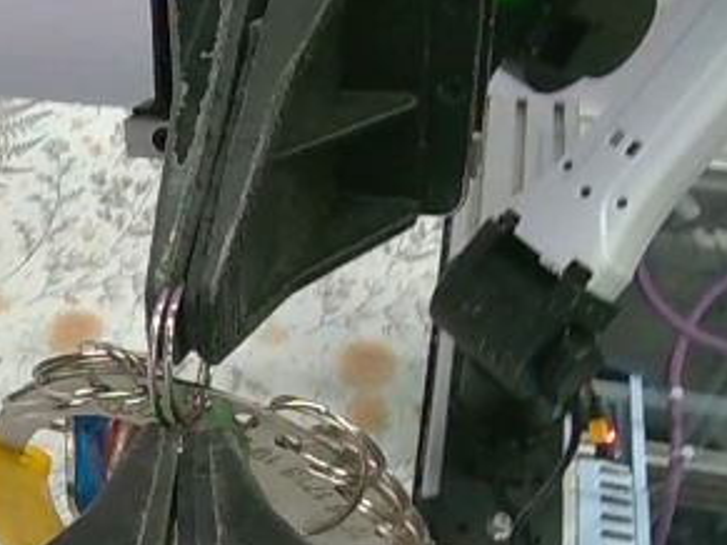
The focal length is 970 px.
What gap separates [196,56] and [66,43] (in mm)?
740

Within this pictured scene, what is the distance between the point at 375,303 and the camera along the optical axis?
2.274 feet

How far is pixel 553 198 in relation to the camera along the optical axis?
51.9 cm

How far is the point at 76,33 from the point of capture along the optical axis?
83.2 centimetres

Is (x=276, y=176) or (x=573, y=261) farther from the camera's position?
(x=573, y=261)

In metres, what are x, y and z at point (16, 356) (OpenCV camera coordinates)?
(-0.239, 0.057, 0.642)

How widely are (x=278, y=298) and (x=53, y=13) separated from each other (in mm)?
737

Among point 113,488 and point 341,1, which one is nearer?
point 113,488

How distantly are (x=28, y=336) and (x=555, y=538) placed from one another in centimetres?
36.8

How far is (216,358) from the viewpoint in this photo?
0.140 metres

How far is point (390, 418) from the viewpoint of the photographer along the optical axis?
2.062 feet

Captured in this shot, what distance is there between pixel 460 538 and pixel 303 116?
441mm

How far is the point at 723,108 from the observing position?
49.5cm

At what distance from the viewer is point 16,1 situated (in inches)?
32.09

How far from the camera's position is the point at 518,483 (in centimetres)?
58.9

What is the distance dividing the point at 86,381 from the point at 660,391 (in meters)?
0.553

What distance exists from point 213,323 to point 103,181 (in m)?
0.657

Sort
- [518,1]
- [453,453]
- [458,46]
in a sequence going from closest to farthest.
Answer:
[458,46] < [518,1] < [453,453]

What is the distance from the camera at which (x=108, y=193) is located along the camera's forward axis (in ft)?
2.470

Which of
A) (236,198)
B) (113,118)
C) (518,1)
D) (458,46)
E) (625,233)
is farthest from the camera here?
(113,118)

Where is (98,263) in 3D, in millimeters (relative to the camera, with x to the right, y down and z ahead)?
(-196, -7, 702)

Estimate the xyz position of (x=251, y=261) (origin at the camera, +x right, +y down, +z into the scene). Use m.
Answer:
(-0.018, -0.002, 0.151)
